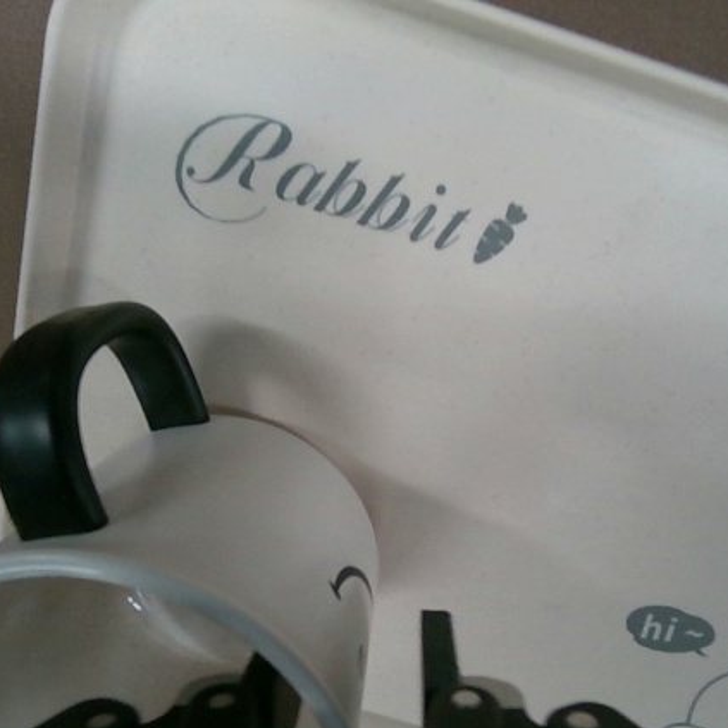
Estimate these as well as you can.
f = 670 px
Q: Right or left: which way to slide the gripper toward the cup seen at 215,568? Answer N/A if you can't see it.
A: left
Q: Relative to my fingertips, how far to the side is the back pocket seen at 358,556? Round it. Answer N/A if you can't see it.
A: N/A
